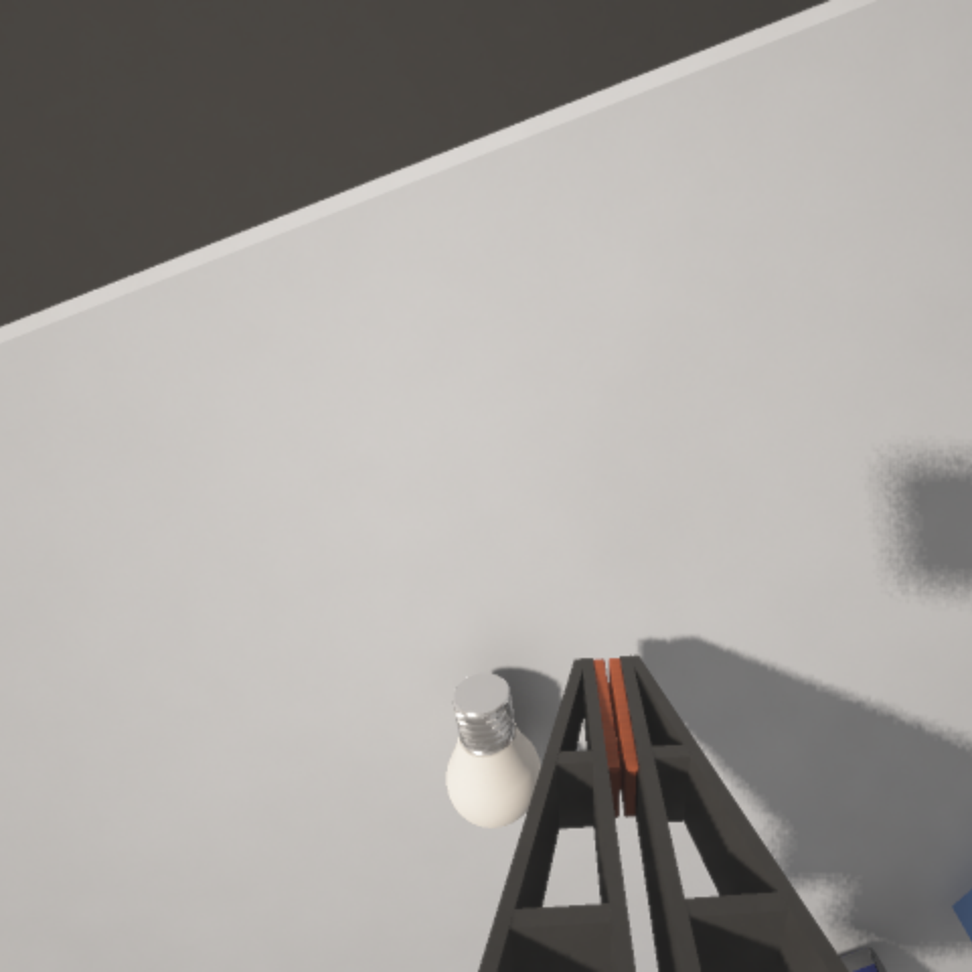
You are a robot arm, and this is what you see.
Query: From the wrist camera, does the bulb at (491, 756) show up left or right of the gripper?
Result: Hmm, left.
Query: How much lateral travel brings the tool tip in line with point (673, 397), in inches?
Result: My estimate is 0.5 in right.
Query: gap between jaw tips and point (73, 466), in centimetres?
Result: Approximately 10.2 cm.
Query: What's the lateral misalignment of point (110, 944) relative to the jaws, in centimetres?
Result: About 13.3 cm left, I think.
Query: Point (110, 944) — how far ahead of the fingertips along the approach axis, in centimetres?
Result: Around 1.3 cm to go.
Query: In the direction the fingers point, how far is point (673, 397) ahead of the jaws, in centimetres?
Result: Still 1.9 cm.
